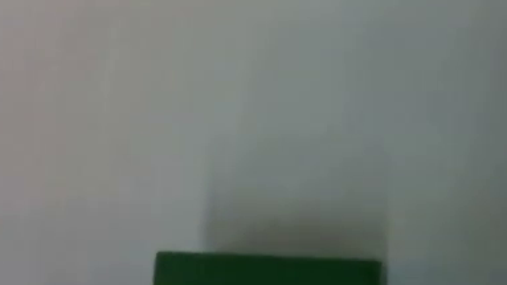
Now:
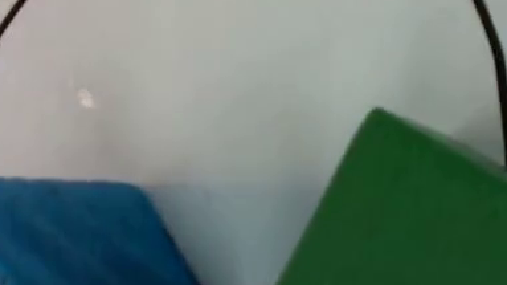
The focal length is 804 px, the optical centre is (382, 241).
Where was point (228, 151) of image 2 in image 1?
out of view
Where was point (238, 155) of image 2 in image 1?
out of view
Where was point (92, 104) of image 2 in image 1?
out of view
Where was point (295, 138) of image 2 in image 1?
out of view
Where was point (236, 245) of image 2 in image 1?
out of view
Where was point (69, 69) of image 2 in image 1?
out of view
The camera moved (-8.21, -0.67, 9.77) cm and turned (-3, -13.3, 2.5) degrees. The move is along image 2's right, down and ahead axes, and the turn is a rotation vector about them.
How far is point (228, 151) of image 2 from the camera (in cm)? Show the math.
In image 1: out of view, so can't triangulate
Estimated depth ≈ 17.0 cm
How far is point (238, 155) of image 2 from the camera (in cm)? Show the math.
In image 1: out of view, so can't triangulate
Estimated depth ≈ 17.0 cm
